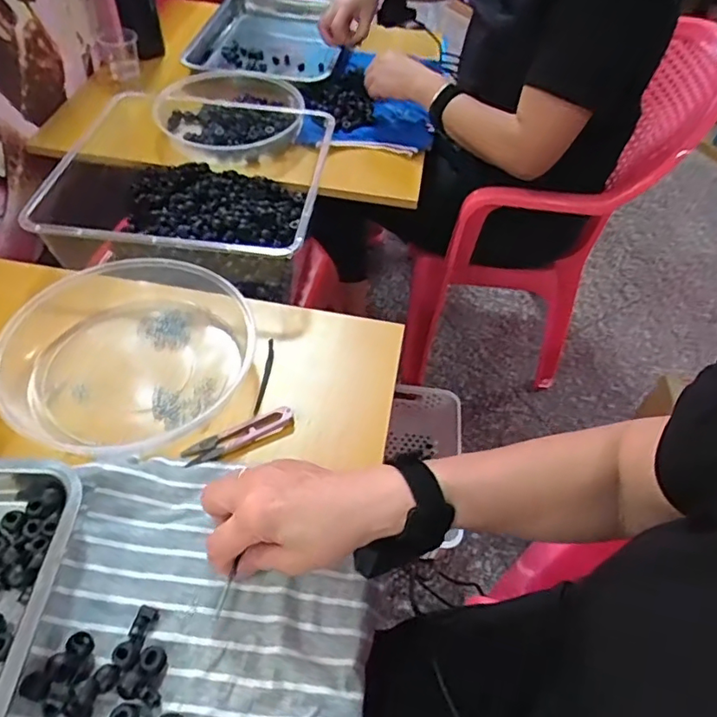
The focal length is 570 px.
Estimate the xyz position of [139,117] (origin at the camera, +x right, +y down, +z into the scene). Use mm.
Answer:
(-300, -331, 776)

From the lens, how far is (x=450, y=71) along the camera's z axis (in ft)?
4.159

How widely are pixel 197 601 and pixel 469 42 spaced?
0.868 meters

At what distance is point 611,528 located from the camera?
0.416m

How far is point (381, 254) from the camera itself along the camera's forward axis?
4.705ft

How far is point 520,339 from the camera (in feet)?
4.362

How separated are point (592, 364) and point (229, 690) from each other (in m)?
1.124

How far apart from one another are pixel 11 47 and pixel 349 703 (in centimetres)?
91.0

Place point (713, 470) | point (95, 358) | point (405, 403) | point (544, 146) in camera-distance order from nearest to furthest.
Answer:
1. point (713, 470)
2. point (95, 358)
3. point (544, 146)
4. point (405, 403)

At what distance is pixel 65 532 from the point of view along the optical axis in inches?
16.12

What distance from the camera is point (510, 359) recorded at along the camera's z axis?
1.283 m

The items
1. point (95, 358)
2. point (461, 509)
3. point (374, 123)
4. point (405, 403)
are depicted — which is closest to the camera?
point (461, 509)

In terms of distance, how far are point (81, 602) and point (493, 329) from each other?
3.580ft

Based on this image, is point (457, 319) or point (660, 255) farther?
point (660, 255)

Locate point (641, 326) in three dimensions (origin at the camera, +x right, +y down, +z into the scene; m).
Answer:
(0.691, -0.077, 1.381)

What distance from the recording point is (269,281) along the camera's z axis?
2.273ft

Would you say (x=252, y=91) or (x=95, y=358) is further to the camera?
(x=252, y=91)

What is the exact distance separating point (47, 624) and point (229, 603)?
127mm

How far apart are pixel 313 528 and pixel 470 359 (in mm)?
942

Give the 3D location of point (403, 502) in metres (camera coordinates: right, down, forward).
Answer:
(0.030, 0.098, 0.385)

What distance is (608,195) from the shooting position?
0.810 metres

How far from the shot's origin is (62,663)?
372 mm

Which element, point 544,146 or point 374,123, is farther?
point 374,123
